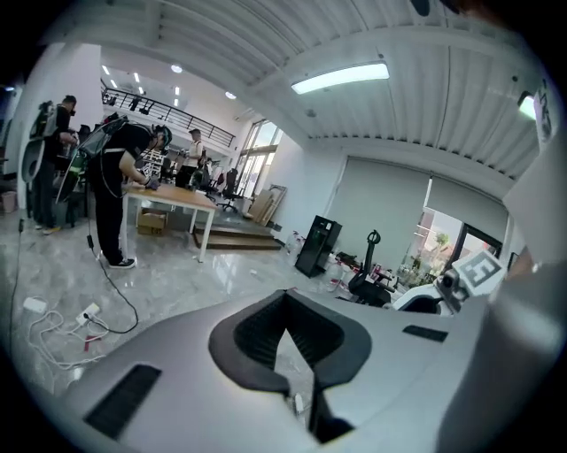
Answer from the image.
<question>Please compute the straight-line distance between pixel (279,168) and pixel (306,225). Give it in m.</question>
<answer>~1.95 m</answer>
<question>Which sits further from the lens, pixel (274,184) or the glossy grey floor seen at (176,275)?</question>
<answer>Pixel (274,184)</answer>
